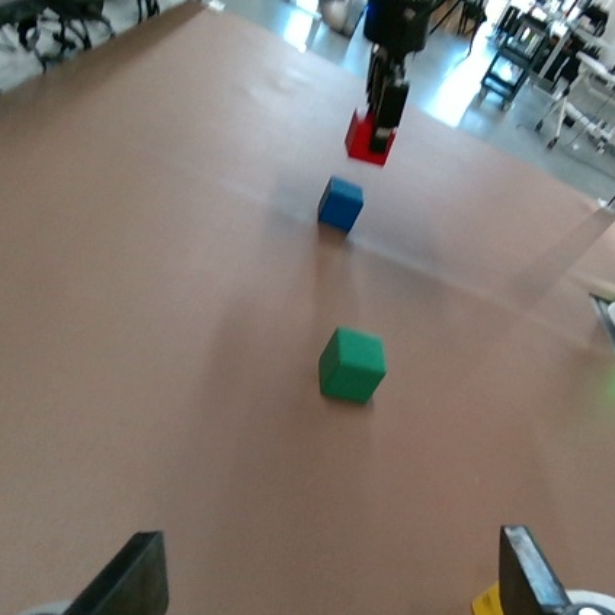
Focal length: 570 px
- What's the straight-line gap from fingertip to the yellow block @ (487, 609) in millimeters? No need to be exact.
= 332
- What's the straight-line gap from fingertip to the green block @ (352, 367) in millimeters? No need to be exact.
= 368
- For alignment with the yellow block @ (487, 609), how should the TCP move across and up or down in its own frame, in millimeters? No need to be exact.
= right: 101, then down: 183
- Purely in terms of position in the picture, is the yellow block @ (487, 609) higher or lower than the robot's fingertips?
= lower
